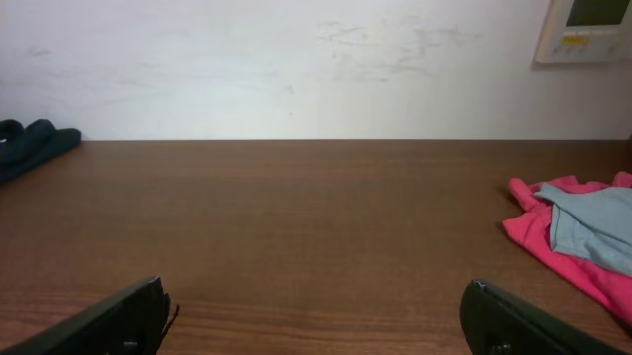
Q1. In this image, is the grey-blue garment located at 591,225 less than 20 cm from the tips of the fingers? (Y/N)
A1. N

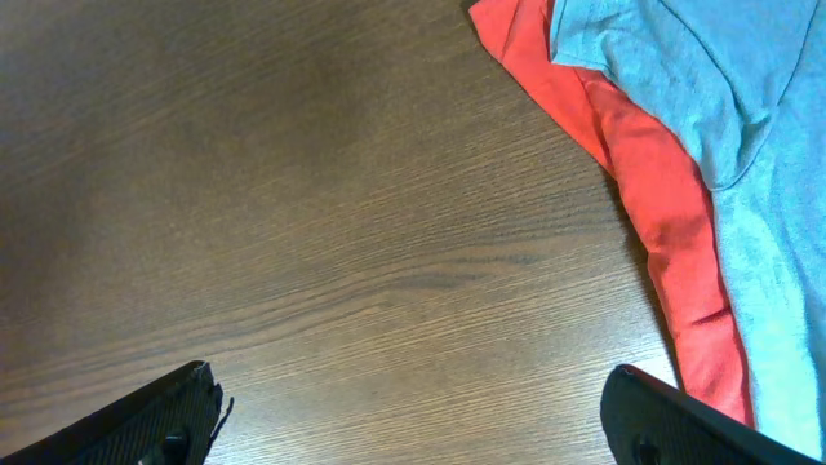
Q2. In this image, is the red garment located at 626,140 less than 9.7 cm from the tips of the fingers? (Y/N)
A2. N

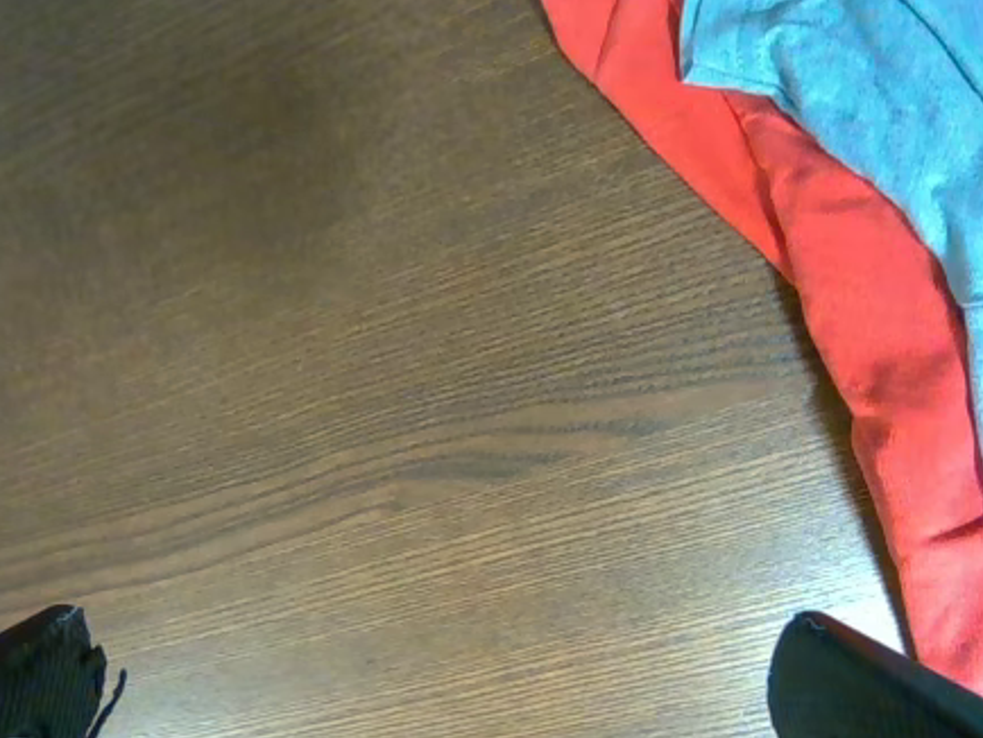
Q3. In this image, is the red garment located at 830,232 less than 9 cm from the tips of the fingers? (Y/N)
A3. N

